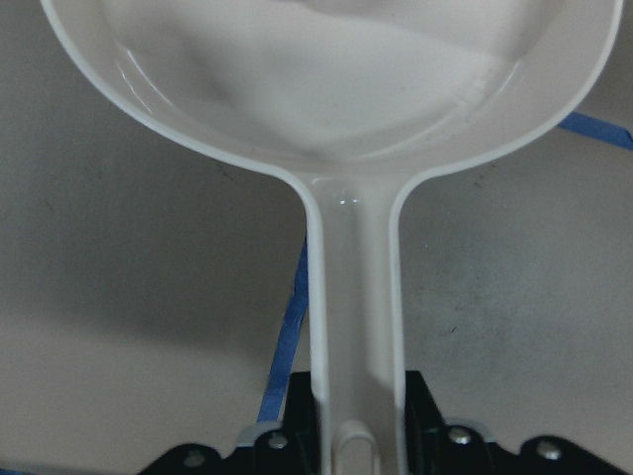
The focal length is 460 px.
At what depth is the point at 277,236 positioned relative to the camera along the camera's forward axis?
0.22 m

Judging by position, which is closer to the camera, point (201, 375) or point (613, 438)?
point (201, 375)

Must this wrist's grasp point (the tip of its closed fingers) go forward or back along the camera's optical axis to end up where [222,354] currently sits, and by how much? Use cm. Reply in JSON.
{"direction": "forward", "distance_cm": 6.4}

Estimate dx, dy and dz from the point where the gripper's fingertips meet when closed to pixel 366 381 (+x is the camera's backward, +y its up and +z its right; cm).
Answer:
(2.0, 1.4, 0.2)

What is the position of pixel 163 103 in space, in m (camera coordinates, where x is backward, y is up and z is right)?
(-0.189, 0.056, -0.064)

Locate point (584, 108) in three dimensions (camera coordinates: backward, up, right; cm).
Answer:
(-23.3, 6.7, 13.5)

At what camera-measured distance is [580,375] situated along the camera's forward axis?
0.812 feet

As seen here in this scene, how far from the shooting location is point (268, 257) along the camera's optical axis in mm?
222

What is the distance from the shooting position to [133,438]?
223 millimetres

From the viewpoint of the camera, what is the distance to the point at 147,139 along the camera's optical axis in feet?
0.69

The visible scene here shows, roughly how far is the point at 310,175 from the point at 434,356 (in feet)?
0.44

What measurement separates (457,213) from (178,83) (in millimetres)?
144

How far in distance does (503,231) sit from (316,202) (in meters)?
0.13

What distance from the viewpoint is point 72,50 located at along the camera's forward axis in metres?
0.15

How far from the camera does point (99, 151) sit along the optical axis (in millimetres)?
208

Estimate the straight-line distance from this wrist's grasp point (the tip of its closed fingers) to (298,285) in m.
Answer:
0.08

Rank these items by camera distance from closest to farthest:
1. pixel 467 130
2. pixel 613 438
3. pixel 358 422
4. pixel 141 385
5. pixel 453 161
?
pixel 358 422 < pixel 453 161 < pixel 467 130 < pixel 141 385 < pixel 613 438

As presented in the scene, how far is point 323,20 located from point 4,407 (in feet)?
0.76

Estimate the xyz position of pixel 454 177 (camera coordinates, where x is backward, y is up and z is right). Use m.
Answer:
(-0.230, 0.031, 0.068)

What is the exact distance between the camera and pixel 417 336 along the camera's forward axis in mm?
235

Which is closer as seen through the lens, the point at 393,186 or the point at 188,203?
the point at 393,186

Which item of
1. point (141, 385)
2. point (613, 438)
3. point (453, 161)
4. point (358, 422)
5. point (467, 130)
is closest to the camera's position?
point (358, 422)

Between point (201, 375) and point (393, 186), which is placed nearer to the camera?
point (393, 186)

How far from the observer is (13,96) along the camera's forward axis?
201 mm

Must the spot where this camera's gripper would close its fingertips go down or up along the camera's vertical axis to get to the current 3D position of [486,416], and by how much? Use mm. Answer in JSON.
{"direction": "down", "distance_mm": 36}

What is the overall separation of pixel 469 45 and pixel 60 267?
21.1 centimetres

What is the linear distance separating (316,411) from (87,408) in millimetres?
141
